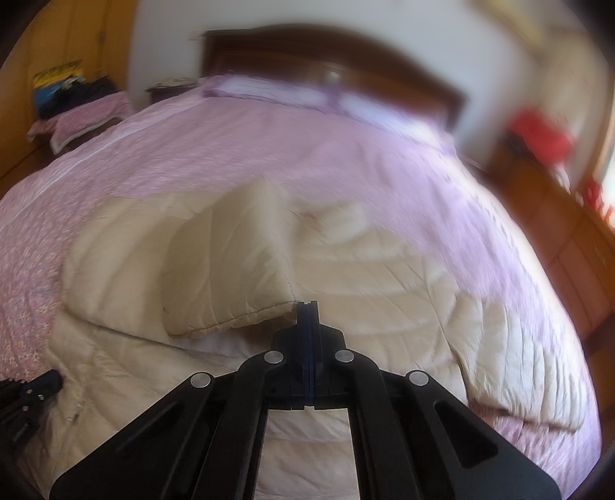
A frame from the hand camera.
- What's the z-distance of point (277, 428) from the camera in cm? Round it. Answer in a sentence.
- The camera is 13 centimeters from point (277, 428).
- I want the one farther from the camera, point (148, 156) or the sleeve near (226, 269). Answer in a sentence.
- Point (148, 156) is further away.
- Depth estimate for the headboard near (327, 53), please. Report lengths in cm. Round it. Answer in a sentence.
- It's 122 centimeters away.
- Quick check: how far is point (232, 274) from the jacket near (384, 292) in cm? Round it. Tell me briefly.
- 16 centimeters or so.
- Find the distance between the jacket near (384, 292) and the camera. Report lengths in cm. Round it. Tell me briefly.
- 24 centimeters.
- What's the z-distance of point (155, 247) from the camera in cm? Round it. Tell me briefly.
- Depth: 22 centimeters.
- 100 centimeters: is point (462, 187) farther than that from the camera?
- no
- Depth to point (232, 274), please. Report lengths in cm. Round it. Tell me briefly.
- Roughly 15 centimeters.
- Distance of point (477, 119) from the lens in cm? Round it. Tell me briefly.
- Around 135 centimeters.
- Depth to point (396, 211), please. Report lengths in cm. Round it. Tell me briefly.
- 43 centimeters, roughly.
